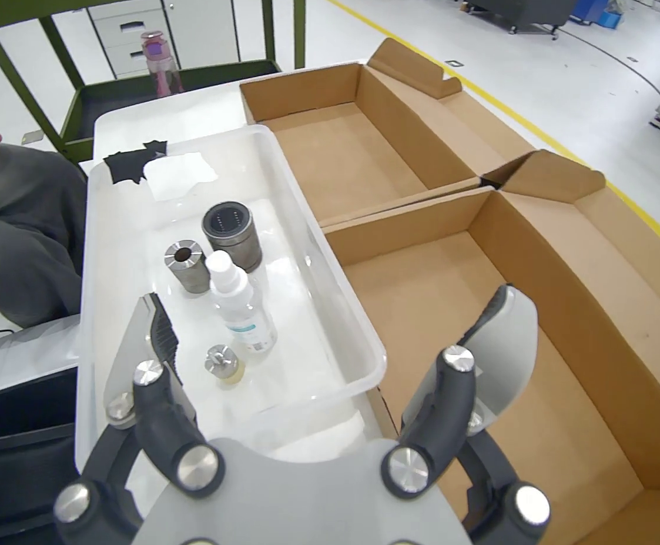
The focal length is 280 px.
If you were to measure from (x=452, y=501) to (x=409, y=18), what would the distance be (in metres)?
3.687

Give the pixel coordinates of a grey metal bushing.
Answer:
(186,267)

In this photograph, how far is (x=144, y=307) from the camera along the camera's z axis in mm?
98

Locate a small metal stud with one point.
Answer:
(221,361)

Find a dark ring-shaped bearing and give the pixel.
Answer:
[231,235]

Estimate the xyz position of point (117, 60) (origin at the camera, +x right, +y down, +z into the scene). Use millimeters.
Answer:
(-1209, -1210, 1458)

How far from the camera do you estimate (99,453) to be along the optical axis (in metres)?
0.071

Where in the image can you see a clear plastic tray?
(325,253)

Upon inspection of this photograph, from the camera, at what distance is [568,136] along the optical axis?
1662 millimetres

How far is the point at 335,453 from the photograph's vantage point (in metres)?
0.243

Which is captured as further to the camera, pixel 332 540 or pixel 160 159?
pixel 160 159

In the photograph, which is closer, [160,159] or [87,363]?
[87,363]

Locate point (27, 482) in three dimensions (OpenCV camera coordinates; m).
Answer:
(-0.539, 0.376, 0.418)

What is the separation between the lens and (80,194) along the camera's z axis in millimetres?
589

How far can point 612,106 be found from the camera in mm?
2002

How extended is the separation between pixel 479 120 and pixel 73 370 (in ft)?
2.963

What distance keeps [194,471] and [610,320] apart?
33.2cm

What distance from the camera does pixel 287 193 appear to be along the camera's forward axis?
0.959ft

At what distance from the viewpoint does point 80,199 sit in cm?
58.5

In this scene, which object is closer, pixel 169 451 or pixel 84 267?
pixel 169 451

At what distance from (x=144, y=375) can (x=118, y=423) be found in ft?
0.050

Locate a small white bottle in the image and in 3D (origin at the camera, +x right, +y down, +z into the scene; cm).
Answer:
(240, 309), at (-6.9, 2.8, 21.1)
